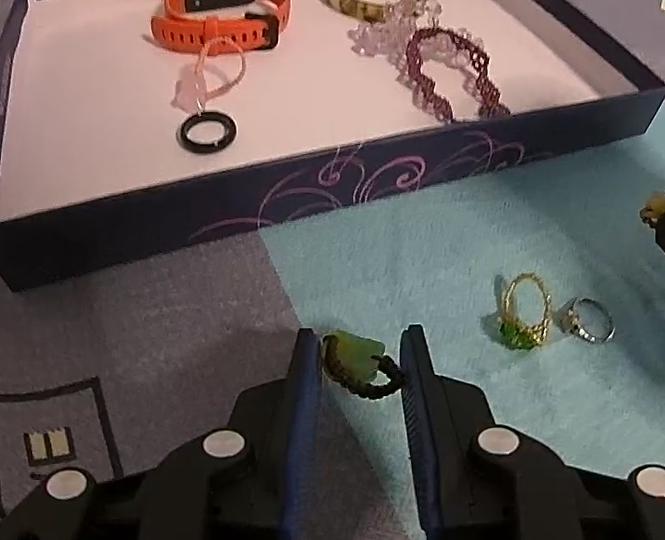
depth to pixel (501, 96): 23.2 cm
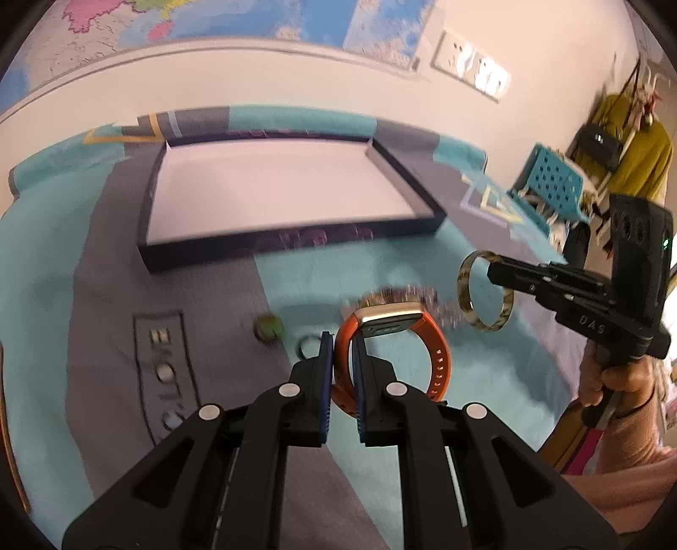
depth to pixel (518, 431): 15.3 cm
